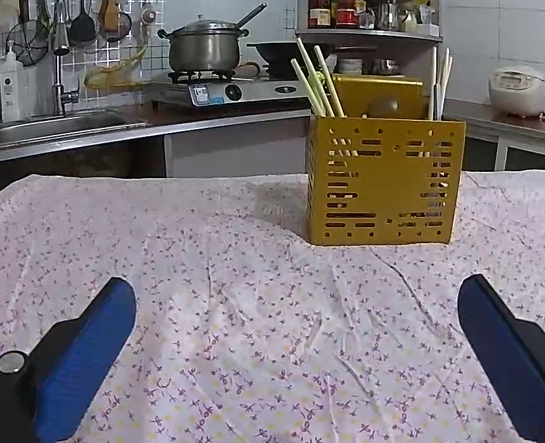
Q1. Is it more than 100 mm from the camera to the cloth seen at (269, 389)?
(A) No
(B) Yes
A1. (B) Yes

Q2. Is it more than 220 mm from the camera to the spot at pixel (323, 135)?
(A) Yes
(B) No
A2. (A) Yes

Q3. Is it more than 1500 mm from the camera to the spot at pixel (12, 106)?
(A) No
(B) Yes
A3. (A) No

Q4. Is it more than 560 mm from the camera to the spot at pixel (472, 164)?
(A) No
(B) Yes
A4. (B) Yes

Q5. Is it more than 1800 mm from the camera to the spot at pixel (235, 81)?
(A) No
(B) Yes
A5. (A) No

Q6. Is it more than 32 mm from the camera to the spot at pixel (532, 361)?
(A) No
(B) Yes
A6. (B) Yes

